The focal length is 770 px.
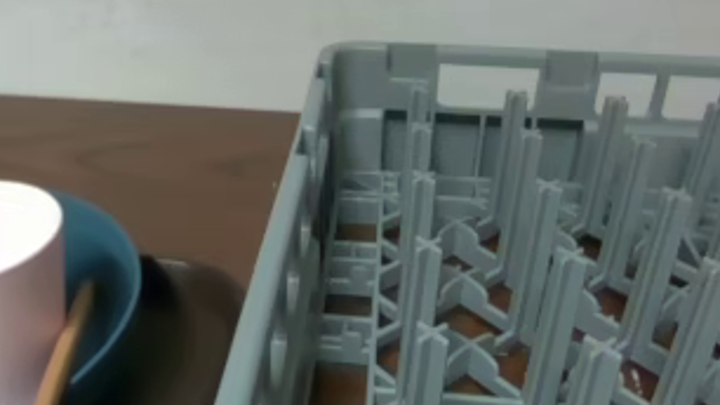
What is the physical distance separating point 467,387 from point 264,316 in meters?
0.142

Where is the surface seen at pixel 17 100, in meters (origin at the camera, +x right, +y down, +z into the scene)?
(-0.291, -0.087, 0.627)

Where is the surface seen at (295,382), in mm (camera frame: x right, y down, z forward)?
(-25, 69, 288)

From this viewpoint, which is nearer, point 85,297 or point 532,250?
point 85,297

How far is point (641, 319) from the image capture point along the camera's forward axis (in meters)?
0.374

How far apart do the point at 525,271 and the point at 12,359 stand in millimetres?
235

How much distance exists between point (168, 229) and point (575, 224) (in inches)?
9.70

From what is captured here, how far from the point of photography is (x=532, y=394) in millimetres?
321

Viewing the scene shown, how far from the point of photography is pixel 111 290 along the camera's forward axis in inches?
13.41

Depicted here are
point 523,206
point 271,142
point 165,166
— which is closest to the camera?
point 523,206

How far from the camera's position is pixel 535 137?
0.416 metres

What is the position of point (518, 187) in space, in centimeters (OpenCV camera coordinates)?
(8.6, -0.8, 42.8)

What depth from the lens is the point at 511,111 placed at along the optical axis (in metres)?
0.463

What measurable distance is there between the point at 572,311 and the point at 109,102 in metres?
0.462

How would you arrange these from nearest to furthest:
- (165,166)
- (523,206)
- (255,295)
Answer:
1. (255,295)
2. (523,206)
3. (165,166)

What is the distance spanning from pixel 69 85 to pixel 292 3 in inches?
8.10

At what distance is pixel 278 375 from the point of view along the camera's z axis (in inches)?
9.89

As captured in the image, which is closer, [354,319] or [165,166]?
[354,319]

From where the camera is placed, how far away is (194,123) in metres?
0.600

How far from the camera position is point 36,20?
0.602 m

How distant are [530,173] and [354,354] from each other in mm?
139

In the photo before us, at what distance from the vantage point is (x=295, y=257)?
11.42 inches

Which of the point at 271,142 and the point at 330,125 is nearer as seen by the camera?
the point at 330,125
